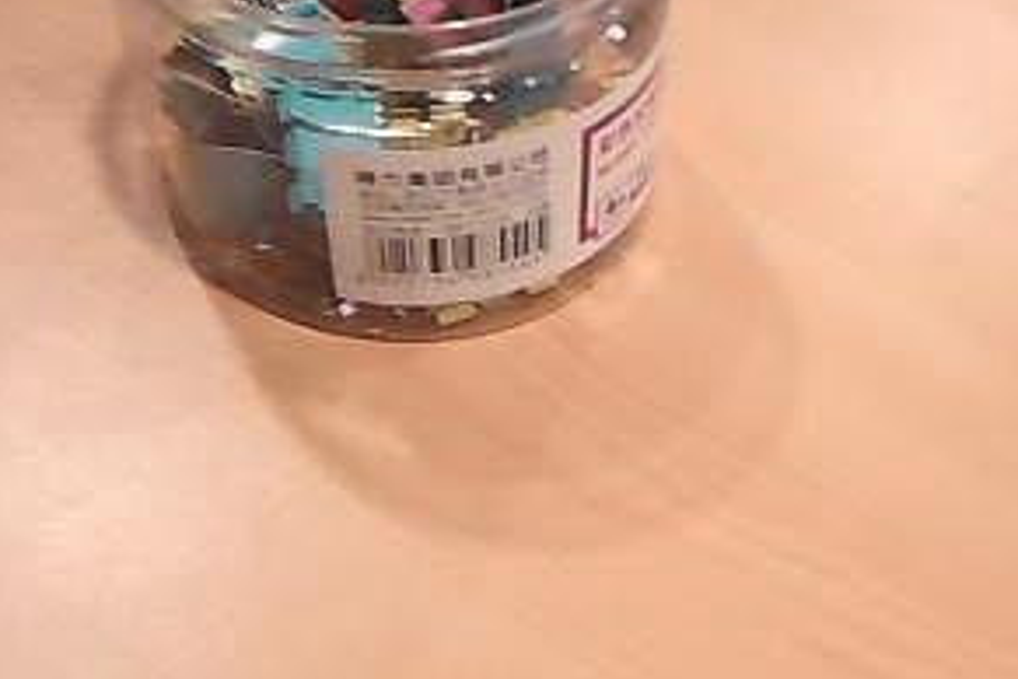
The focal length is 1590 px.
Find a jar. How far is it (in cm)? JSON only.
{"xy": [369, 176], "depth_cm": 26.5}
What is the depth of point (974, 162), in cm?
33.4
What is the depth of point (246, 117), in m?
0.265
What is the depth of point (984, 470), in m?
0.285
